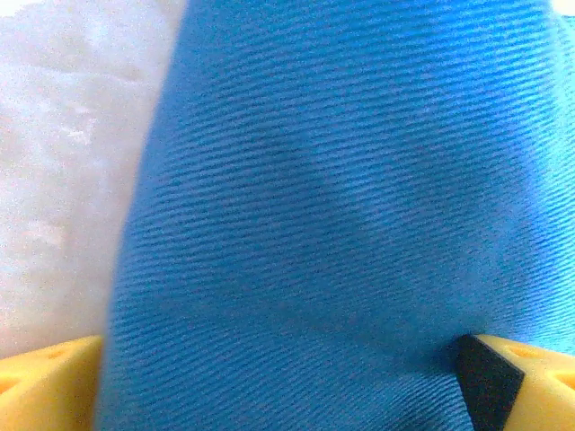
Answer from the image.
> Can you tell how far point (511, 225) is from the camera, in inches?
About 3.7 in.
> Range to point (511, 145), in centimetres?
About 8.7 cm.
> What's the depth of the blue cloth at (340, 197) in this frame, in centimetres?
About 8.3 cm.
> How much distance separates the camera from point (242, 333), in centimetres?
About 8.7 cm.
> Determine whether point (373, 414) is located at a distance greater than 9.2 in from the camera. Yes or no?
No.
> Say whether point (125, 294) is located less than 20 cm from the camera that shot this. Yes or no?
Yes.
